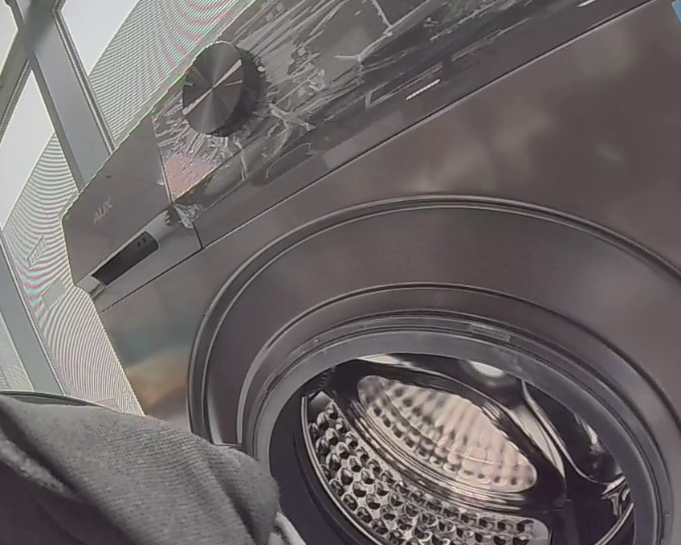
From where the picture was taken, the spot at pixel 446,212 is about 21.9 centimetres away.
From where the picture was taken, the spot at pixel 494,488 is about 53.1 centimetres away.
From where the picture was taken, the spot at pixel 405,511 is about 45.7 centimetres away.
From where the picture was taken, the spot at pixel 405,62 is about 19.6 centimetres away.
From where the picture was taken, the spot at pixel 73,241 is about 38.7 centimetres away.
